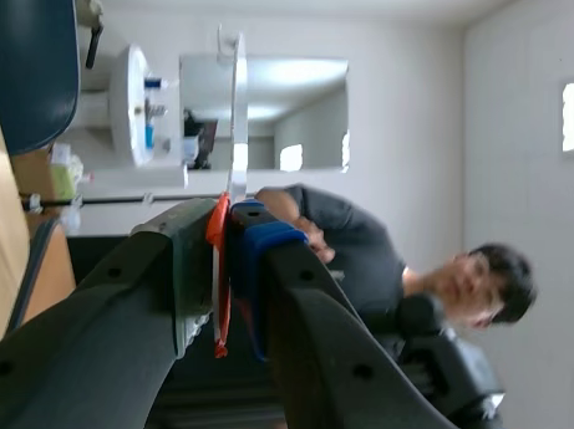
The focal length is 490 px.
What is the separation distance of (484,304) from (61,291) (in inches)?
32.81

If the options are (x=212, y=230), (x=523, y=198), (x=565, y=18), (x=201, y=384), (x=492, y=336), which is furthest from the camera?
(x=492, y=336)

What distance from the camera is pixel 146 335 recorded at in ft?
0.288

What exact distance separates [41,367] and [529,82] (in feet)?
8.788

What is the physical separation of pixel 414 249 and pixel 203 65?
161.0cm

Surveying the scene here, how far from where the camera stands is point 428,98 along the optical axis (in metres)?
2.855

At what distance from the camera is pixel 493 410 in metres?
0.865

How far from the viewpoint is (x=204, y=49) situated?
8.497 feet

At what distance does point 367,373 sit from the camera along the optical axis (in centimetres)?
6.7

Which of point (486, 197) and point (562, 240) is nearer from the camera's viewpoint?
point (562, 240)

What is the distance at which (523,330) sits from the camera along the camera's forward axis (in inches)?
97.94

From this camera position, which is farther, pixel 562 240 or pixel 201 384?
pixel 562 240

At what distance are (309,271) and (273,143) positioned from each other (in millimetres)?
3015

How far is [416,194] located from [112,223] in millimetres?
1708

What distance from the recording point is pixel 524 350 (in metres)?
2.484

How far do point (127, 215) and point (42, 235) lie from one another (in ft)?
5.528

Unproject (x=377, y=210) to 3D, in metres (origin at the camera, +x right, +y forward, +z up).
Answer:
(0.526, 2.866, 0.023)

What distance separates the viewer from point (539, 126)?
2.321 metres

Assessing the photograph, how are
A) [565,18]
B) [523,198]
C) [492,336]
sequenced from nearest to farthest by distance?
1. [565,18]
2. [523,198]
3. [492,336]

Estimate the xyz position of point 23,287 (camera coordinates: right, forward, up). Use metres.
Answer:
(-0.312, 0.564, -0.087)

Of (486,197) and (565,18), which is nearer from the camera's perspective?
(565,18)

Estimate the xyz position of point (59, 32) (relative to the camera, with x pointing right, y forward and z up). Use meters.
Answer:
(-0.253, 0.525, 0.202)

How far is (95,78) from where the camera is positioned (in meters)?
2.504
